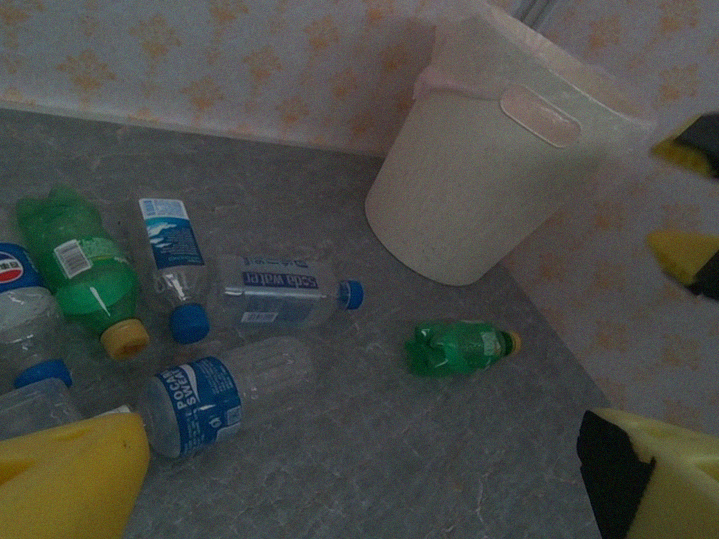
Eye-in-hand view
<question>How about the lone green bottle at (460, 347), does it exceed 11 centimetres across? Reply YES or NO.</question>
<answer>NO.</answer>
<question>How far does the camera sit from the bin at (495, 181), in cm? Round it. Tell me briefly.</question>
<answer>51 centimetres, roughly.</answer>
